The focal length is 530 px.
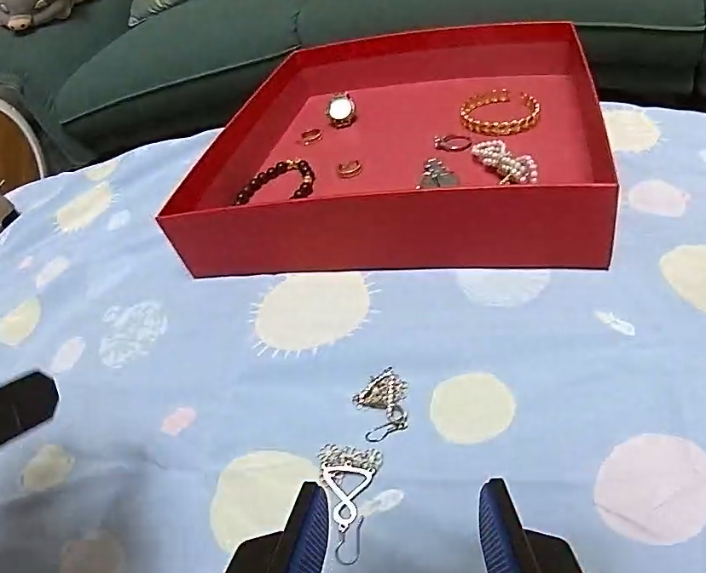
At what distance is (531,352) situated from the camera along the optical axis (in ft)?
0.696

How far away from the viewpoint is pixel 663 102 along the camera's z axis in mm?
844

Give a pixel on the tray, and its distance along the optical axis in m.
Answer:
[402,235], 0.250 m

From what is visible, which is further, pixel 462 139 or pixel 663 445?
pixel 462 139

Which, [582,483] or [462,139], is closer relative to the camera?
[582,483]

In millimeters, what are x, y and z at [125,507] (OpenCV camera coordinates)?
(-108, 98, 212)

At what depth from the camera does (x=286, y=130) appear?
1.393 feet

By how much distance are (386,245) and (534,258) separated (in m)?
0.072

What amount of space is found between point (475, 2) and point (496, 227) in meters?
0.700

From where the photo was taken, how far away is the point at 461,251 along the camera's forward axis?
0.249m

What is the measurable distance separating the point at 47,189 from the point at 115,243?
0.833 ft

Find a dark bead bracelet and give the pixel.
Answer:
(278,181)

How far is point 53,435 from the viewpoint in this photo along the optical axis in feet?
0.851

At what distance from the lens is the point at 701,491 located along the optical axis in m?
0.146

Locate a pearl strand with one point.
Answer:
(508, 163)

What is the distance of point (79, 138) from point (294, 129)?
1053mm

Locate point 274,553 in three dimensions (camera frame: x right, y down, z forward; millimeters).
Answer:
(-15, 48, 85)

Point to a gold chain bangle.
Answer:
(500, 113)

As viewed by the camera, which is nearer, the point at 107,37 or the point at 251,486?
the point at 251,486

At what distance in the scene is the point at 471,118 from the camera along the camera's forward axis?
34.8 centimetres

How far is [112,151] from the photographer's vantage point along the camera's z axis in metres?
1.260

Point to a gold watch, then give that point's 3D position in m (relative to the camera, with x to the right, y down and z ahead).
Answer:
(342, 109), at (-0.010, -0.140, 0.399)
